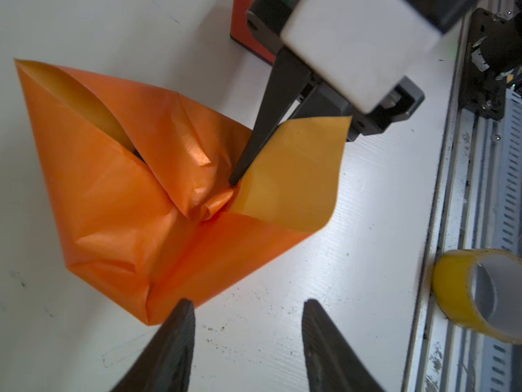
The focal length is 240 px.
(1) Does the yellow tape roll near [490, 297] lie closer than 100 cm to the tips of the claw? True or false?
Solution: true
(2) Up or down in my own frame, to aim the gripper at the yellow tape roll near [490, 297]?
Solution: down
